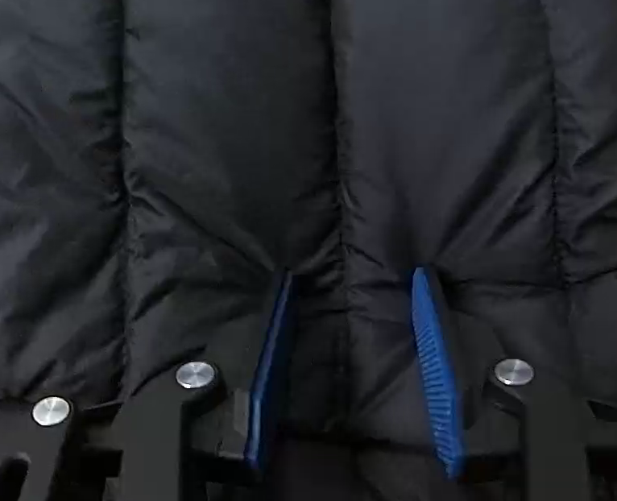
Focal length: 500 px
Operator: Depth check: is pixel column 183, row 396 in front of pixel column 160, row 270 from the camera's point of view? Return a boolean.
Robot: true
Operator: What distance separates pixel column 585, row 340 from the camera?
Robot: The camera is 9.6 centimetres from pixel column 585, row 340.
Operator: distance camera pixel column 151, row 127
Robot: 10.8 centimetres, roughly.
Operator: Camera distance of pixel column 583, row 61?
Robot: Somewhere near 9.3 centimetres.
Operator: Estimate how far from the lens pixel column 537, row 160 is.
Robot: Approximately 9.8 centimetres.
